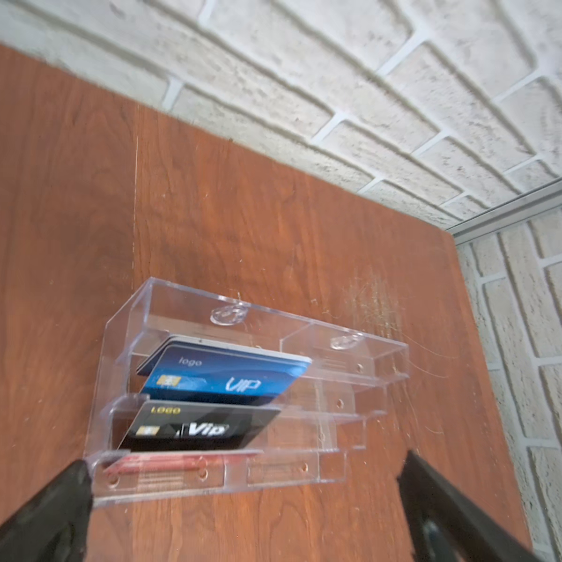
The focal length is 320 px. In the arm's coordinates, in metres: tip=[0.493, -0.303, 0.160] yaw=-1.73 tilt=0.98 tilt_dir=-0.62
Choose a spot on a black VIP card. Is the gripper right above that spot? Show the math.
Black VIP card: pixel (172, 426)
Spot straight below the gripper: (143, 447)
Offset right in the picture ~ 0.011 m
Offset up in the picture ~ 0.010 m
Picture right, in the arm's axes = (cos(yaw), sin(yaw)) = (cos(-1.73), sin(-1.73)) = (-0.159, -0.987)
Picture up, in the arm's axes = (-sin(yaw), cos(yaw)) = (0.987, -0.159)
Move = offset right * picture right + offset up * picture up = 0.011 * (-0.159, -0.987) + 0.010 * (0.987, -0.159) = (0.008, -0.012) m
Target = tip + move = (0.493, -0.303) + (0.008, -0.012) = (0.501, -0.315) m
Length of the move = sqrt(0.008**2 + (-0.012)**2) = 0.014 m
Lined up (within 0.02 m)? 0.014 < 0.02, so yes
